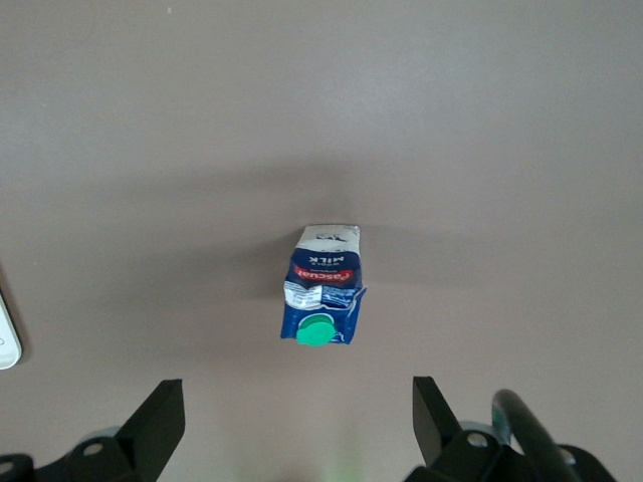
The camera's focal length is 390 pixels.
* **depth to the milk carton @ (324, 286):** 34cm
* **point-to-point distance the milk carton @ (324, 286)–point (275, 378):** 32cm
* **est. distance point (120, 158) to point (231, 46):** 21cm
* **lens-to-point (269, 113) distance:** 49cm
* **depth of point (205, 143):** 50cm
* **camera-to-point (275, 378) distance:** 60cm
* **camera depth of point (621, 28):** 45cm
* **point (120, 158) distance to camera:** 51cm
